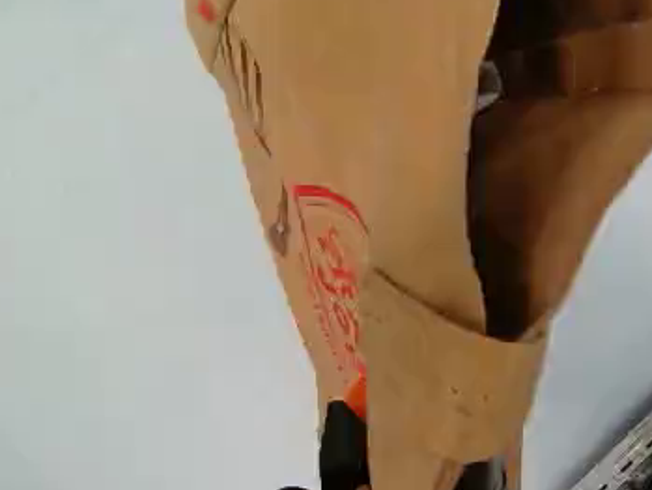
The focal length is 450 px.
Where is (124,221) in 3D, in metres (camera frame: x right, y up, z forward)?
(-0.309, 0.032, 0.760)

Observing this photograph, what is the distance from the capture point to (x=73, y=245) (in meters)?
0.79

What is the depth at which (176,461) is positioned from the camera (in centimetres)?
80.4

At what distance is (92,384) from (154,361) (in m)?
0.14

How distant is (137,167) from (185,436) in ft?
1.49

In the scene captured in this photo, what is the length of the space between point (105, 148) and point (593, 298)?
74.9 centimetres

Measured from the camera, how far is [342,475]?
12.5cm

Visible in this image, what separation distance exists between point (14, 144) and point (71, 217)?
5.40 inches

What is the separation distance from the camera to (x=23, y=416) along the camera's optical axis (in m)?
0.89

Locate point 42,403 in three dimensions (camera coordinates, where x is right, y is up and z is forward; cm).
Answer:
(-52.2, -29.5, 86.8)

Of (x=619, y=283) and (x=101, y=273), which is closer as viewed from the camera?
(x=619, y=283)

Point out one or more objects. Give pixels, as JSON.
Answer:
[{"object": "bag", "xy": [374, 94]}]

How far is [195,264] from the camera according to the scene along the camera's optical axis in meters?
0.74

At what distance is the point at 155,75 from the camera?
2.332 feet

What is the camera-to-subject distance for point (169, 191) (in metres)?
0.73

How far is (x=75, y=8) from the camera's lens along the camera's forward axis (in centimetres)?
73.1

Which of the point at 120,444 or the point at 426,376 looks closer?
the point at 426,376

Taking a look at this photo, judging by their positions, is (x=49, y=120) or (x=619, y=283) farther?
(x=49, y=120)
